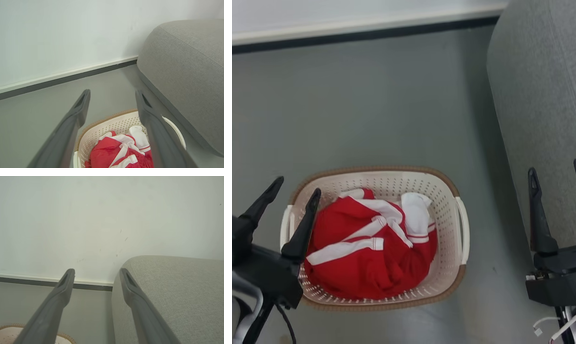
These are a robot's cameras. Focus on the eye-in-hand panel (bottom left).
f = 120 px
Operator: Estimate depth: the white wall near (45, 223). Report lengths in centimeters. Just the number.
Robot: 49.9
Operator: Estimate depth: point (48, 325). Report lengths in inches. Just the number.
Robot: 2.2
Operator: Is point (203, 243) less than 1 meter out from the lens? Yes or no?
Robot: yes
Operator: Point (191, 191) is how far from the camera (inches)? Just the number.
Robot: 18.9
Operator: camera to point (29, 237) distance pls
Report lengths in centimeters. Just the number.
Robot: 52.4
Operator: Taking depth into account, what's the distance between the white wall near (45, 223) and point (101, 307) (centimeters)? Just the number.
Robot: 49.9
